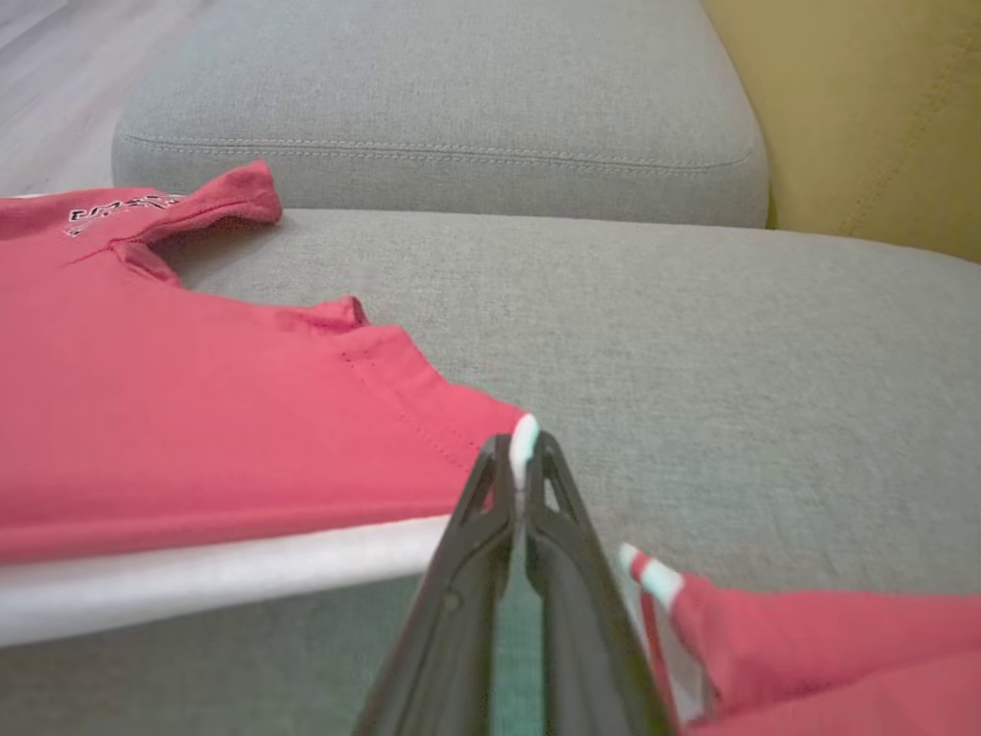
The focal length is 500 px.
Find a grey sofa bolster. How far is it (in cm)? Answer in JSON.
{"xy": [442, 101], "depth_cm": 37.5}
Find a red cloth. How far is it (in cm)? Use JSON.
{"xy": [113, 408], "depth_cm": 15.3}
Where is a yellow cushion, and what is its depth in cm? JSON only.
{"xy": [931, 124], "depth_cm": 31.2}
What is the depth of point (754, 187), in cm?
39.8
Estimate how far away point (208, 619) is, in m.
0.14
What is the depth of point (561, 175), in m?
0.37
